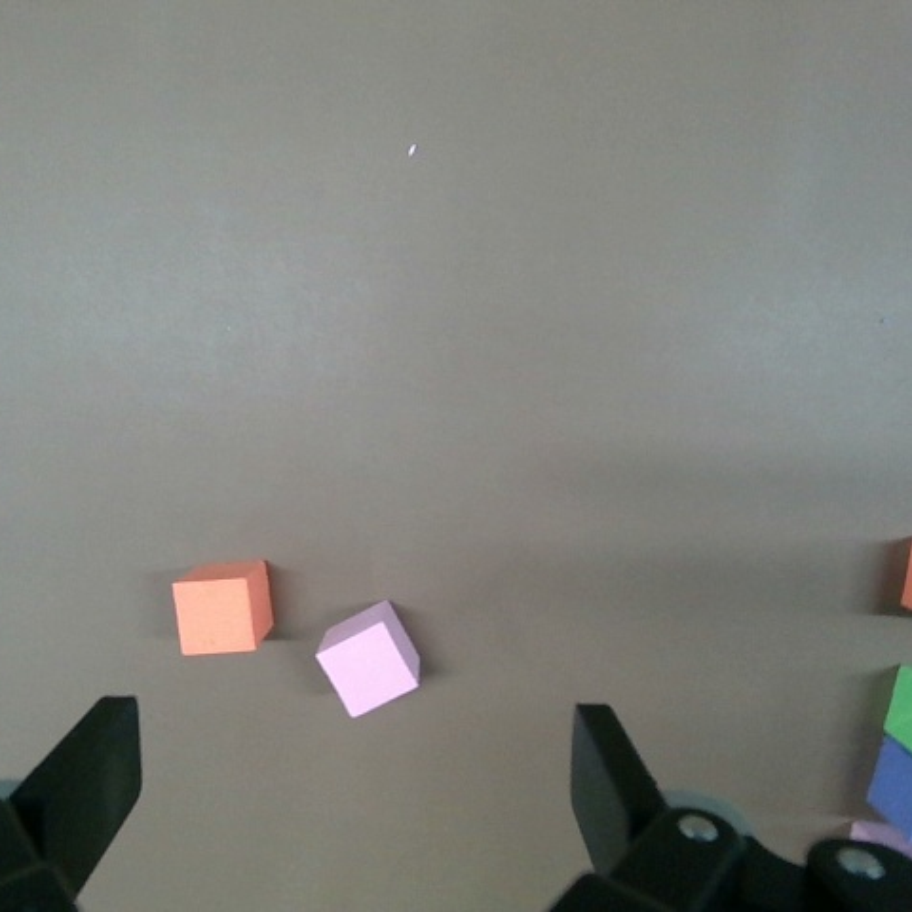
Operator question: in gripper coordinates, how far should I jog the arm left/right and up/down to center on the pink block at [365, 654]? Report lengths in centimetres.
left 2.0 and down 12.3
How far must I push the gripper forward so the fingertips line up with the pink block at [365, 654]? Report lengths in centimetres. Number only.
40.4
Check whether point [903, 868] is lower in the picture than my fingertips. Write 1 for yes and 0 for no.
1
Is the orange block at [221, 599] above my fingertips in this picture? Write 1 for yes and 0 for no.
1
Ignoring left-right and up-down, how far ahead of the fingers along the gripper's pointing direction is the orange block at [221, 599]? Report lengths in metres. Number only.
0.411
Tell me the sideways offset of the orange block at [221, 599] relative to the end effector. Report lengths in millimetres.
left 134
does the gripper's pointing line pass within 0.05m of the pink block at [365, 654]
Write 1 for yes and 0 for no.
0
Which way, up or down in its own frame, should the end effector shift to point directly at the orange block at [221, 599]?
down
